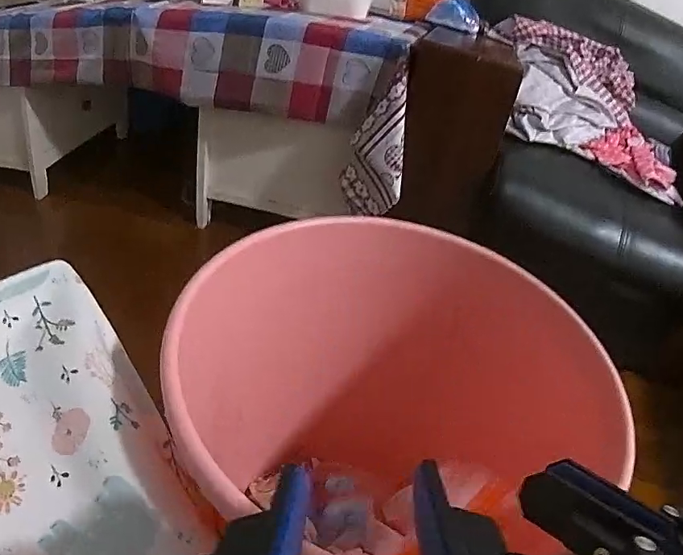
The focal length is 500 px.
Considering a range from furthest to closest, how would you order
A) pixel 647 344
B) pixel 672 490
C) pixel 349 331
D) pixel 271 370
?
pixel 647 344 → pixel 672 490 → pixel 349 331 → pixel 271 370

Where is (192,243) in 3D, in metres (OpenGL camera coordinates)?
(-0.345, 0.085, -1.119)

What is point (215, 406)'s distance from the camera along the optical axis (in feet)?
0.77

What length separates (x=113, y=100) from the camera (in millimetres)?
1398

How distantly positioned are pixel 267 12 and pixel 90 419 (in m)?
0.89

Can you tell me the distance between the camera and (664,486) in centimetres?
76.5

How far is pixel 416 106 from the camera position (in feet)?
2.66

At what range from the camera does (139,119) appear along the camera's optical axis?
1527 mm

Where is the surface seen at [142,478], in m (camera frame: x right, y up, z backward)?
(-0.081, -0.077, -0.175)

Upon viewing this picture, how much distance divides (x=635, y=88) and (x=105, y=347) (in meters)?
1.36

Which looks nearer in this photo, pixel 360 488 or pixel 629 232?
pixel 360 488

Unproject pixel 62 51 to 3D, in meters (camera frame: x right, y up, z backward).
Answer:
(-0.625, 0.535, -0.913)

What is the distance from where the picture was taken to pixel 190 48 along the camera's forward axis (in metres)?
0.86

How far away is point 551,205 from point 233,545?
34.07 inches

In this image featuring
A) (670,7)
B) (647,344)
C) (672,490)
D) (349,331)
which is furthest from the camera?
(670,7)

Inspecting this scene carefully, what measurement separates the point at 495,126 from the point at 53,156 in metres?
1.15

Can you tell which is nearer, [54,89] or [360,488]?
[360,488]

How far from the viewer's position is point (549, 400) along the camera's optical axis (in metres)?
0.27

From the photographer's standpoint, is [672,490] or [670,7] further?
[670,7]

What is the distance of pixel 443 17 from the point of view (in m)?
0.99

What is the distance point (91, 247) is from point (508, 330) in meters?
1.04

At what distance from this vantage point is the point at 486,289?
0.984ft

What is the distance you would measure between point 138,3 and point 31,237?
0.61 m
